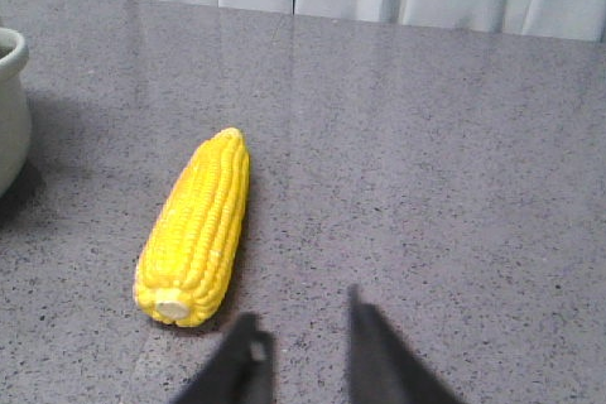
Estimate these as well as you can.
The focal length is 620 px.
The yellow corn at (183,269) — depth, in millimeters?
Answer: 324 mm, roughly.
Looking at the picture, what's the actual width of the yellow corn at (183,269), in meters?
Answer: Best guess: 0.048 m.
